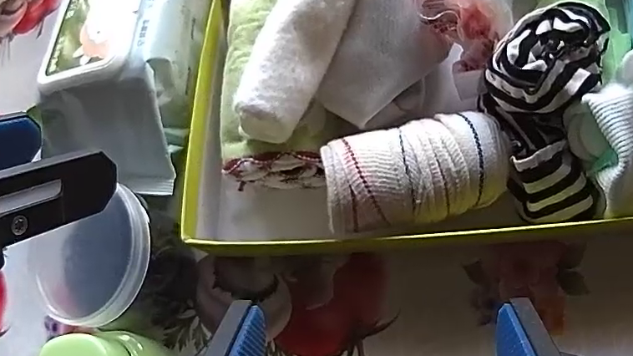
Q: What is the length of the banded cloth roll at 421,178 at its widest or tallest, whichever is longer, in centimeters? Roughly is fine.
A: approx. 8cm
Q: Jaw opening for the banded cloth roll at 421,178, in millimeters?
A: approx. 44mm
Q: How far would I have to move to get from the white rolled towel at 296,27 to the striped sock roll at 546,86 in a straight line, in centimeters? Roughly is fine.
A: approx. 10cm
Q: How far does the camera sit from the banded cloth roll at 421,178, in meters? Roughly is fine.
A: approx. 0.20m
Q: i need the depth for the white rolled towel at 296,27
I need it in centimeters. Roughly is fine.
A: approx. 21cm
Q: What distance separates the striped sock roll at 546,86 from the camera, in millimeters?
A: approx. 195mm
